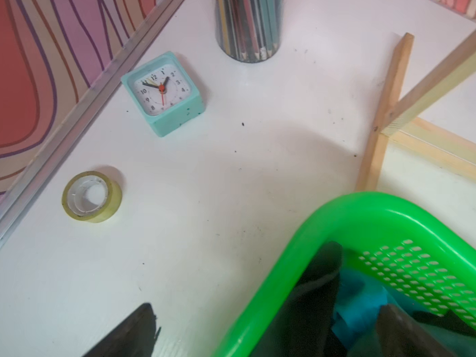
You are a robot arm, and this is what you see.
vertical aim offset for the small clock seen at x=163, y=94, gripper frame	Up 0.064 metres
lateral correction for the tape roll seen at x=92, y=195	Left 0.167 metres
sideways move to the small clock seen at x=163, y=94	Left 0.102 metres
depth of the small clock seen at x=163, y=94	0.231 metres
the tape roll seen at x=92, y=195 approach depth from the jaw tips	0.132 metres
